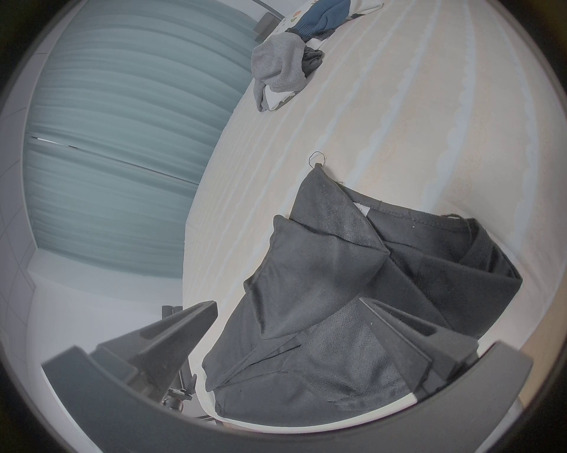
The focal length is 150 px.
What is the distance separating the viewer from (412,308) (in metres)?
0.076

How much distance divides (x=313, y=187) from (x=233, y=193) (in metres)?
0.299

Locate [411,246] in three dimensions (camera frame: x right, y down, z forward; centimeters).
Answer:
(9.6, 1.4, 9.4)

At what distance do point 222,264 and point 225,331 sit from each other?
0.159 m

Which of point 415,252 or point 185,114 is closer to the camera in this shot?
point 415,252

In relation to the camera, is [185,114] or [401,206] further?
[185,114]

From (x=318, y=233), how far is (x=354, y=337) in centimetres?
10.0

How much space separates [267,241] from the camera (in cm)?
23.9

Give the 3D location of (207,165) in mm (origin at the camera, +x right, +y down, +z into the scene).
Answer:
(-599, -483, 1083)

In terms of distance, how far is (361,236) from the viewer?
119 millimetres

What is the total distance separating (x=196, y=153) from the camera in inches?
49.07

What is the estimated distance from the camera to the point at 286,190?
0.230 m

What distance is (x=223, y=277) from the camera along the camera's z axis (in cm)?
34.5

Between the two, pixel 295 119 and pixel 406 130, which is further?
pixel 295 119

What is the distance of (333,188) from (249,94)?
91.4cm

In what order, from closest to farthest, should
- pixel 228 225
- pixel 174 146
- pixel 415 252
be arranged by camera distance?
pixel 415 252, pixel 228 225, pixel 174 146

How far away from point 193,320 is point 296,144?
0.855 ft

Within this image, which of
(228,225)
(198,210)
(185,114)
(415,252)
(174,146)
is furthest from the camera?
(174,146)

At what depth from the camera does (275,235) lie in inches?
8.01

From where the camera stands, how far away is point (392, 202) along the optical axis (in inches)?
4.52

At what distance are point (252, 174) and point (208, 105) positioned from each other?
1.303m

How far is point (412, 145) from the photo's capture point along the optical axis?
0.343 feet

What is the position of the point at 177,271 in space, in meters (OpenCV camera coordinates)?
(-1.621, 0.679, 1.994)
